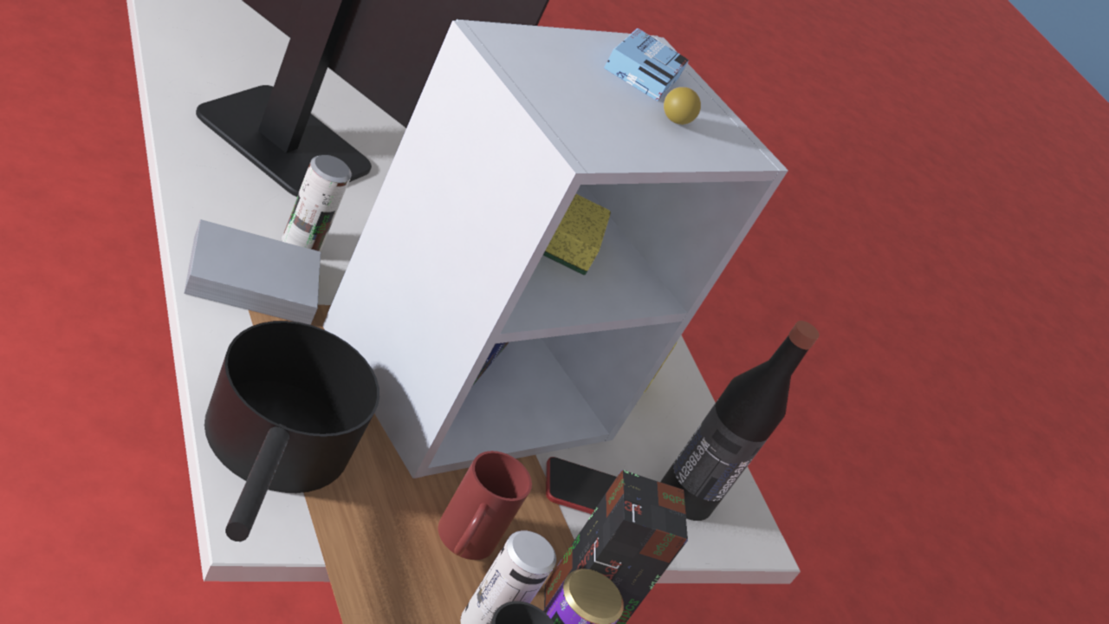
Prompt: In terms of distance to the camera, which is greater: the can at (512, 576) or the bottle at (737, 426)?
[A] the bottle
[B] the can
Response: [A]

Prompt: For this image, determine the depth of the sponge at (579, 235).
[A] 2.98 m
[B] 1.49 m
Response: [B]

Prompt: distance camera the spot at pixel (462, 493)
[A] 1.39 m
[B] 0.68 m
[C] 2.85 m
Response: [A]

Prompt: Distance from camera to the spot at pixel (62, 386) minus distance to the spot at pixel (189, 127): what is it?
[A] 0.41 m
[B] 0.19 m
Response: [A]

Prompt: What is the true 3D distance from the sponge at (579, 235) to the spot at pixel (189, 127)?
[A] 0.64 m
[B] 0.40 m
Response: [A]

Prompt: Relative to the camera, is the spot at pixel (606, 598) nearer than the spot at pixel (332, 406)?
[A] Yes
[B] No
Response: [A]

